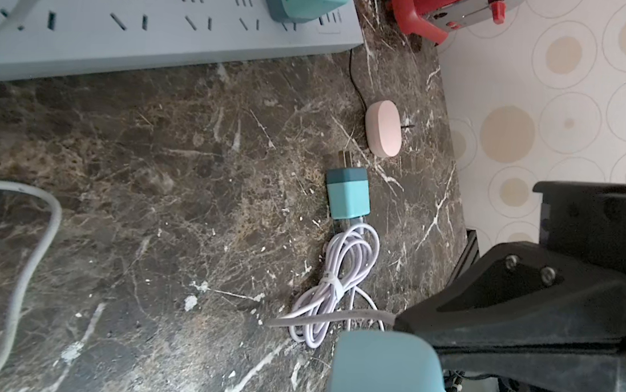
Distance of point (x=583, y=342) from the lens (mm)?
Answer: Roughly 120 millimeters from the viewpoint.
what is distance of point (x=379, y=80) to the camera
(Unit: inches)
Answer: About 19.2 inches.
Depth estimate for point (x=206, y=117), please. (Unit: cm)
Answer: Estimated at 27.5 centimeters.
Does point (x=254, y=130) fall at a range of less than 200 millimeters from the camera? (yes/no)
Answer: No
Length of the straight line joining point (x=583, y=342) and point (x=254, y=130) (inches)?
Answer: About 9.9 inches.
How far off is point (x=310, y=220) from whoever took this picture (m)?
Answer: About 0.350 meters from the camera.
